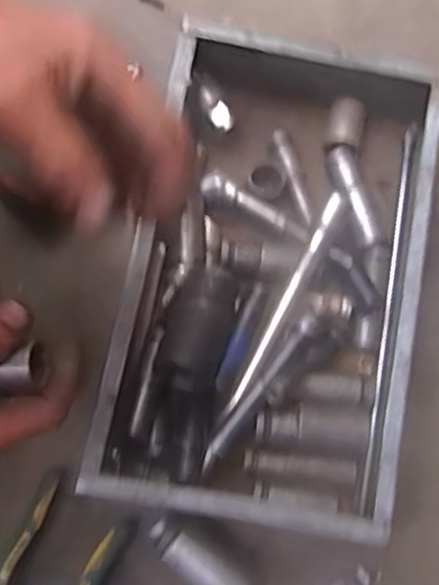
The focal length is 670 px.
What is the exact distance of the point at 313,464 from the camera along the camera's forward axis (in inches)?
18.29

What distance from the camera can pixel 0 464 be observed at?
455mm

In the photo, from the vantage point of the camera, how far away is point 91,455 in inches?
15.88

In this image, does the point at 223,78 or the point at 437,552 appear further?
the point at 223,78

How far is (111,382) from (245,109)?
0.26m

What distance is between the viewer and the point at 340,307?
50.5 centimetres

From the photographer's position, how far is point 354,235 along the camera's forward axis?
1.699 ft

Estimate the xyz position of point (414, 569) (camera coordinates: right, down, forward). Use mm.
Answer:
(140, 199, 465)

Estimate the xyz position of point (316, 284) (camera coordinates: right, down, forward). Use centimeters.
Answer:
(7.0, -0.4, 49.9)

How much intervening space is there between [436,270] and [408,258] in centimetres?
10.4

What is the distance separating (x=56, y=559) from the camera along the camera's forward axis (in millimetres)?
459

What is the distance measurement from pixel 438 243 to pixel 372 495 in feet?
0.77

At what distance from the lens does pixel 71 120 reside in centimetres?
28.8

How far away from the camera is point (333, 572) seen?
0.46 m

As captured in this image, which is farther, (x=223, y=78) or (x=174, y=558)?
(x=223, y=78)

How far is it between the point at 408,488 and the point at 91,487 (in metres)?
0.24

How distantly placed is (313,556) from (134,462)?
0.15m

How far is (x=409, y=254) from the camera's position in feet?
1.52

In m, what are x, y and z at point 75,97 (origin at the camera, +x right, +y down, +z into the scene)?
(-0.059, -0.078, 0.285)

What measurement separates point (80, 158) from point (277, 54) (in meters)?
0.26
